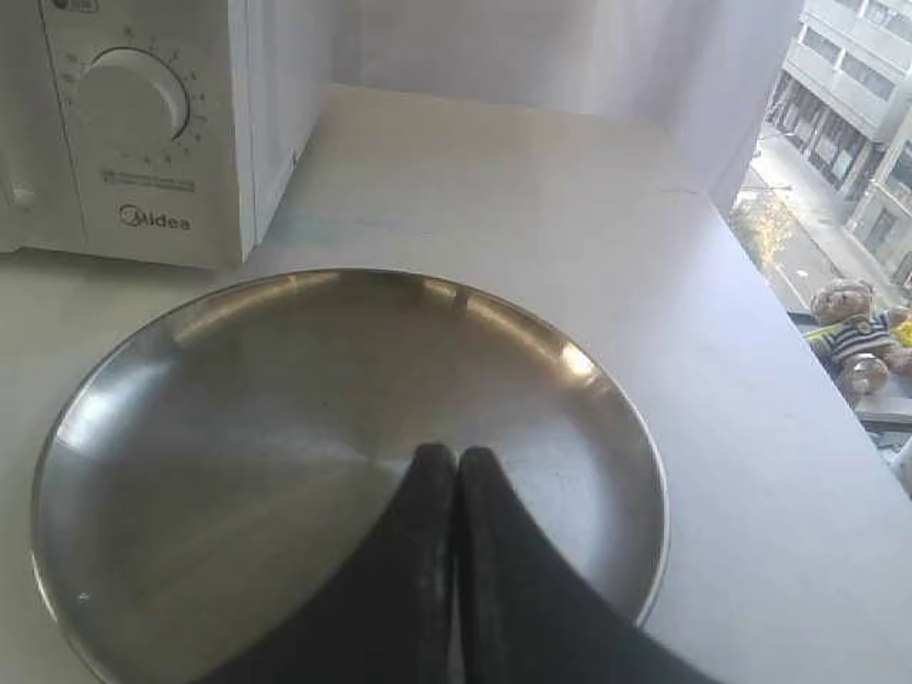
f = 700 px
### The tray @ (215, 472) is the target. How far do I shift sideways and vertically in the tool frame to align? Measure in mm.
left by 102 millimetres, then down by 101 millimetres

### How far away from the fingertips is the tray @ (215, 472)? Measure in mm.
219 millimetres

